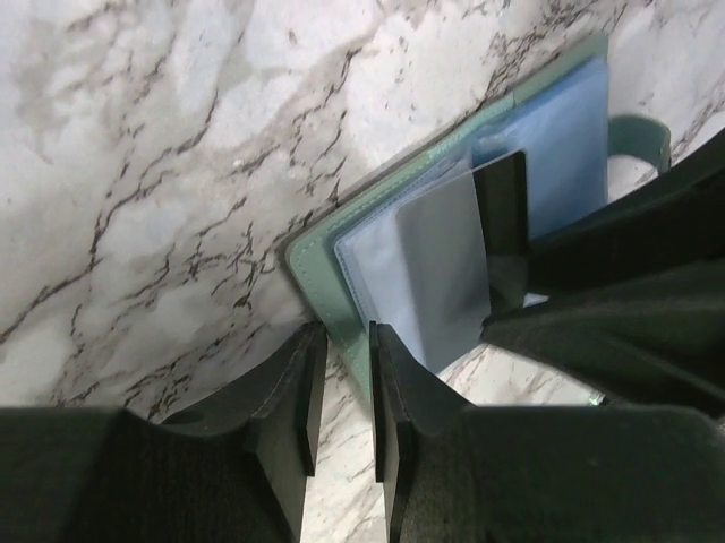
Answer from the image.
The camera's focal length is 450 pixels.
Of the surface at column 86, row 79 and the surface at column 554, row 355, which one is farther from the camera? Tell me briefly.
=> the surface at column 554, row 355
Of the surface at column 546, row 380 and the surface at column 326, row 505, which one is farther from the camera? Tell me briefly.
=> the surface at column 546, row 380
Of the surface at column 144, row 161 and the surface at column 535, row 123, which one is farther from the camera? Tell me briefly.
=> the surface at column 535, row 123
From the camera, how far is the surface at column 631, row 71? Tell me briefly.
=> It's 20.7 cm away.
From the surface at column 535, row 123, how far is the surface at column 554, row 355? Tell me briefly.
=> It's about 8.7 cm.
